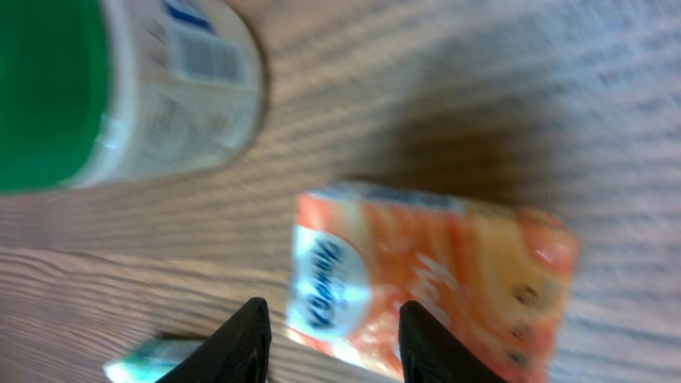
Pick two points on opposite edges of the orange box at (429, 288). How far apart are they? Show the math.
Physical span ≈ 7.3 cm
Edges: (293, 266), (563, 311)
Apparent span = √((563 - 293)² + (311 - 266)²) = 274 px
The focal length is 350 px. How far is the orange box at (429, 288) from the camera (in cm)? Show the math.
Depth = focal length × physical span / apparent span = 350 × 7.3 / 274 = 9.3 cm
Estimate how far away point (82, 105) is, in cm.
7.3
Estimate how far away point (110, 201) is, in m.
0.186
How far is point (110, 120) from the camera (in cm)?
8.0
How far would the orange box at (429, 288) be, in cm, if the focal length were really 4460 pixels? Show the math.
Depth = focal length × physical span / apparent span = 4460 × 7.3 / 274 = 118.8 cm
